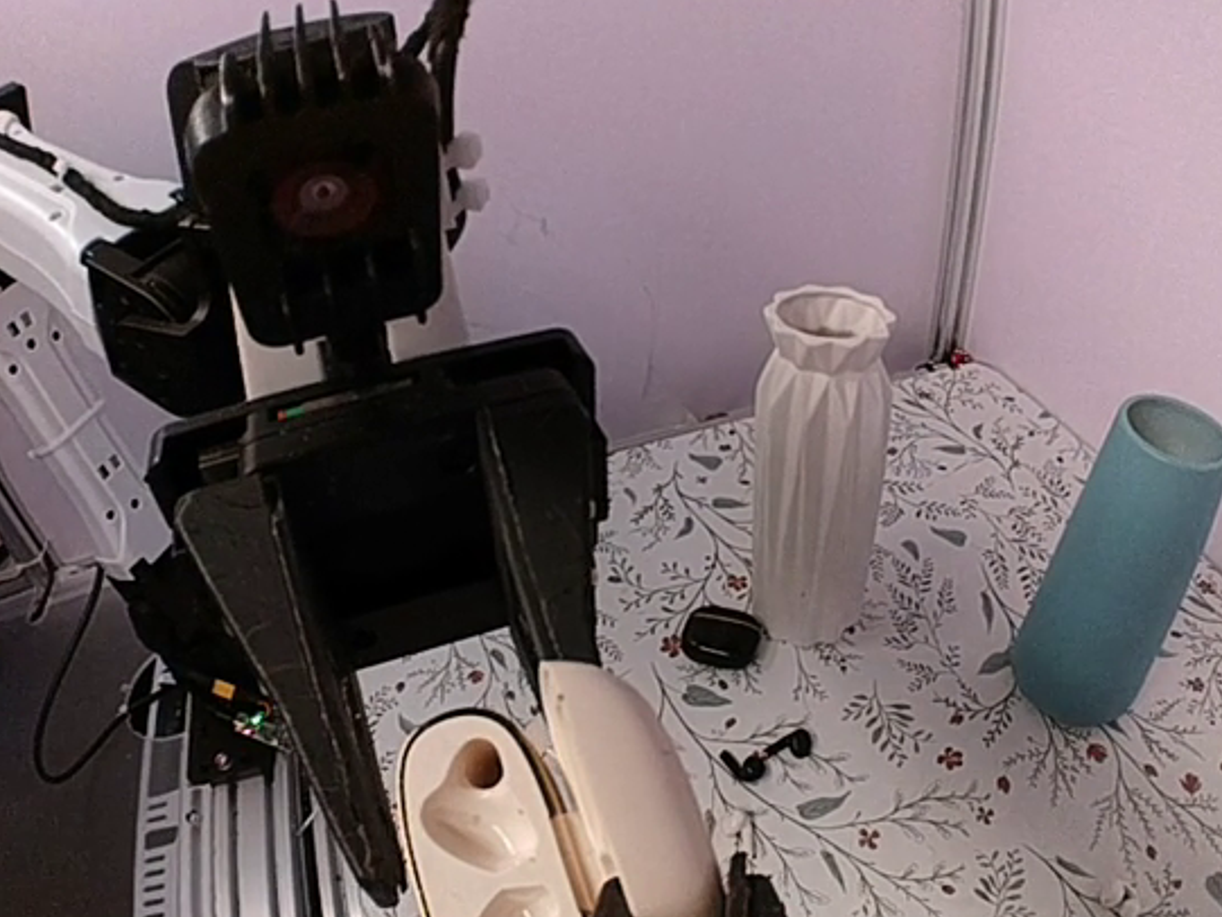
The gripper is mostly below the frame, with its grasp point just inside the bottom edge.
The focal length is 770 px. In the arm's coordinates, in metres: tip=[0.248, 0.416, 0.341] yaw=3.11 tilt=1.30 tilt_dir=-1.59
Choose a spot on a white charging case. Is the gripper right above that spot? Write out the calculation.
White charging case: pixel (511, 854)
Spot straight below the gripper: (688, 907)
Offset right in the image: about -0.025 m
Offset up in the image: about 0.008 m
Image right, in the arm's axes = (cos(yaw), sin(yaw)) = (cos(3.11), sin(3.11)) = (-1.000, 0.032)
Image up, in the arm's axes = (-sin(yaw), cos(yaw)) = (-0.032, -1.000)
Move = offset right * image right + offset up * image up = -0.025 * (-1.000, 0.032) + 0.008 * (-0.032, -1.000) = (0.025, -0.009) m
Target = tip + move = (0.248, 0.416) + (0.025, -0.009) = (0.273, 0.407) m
Distance to move = sqrt(0.025^2 + (-0.009)^2) = 0.027 m
Lined up (within 0.02 m)? 0.027 >= 0.02, so no
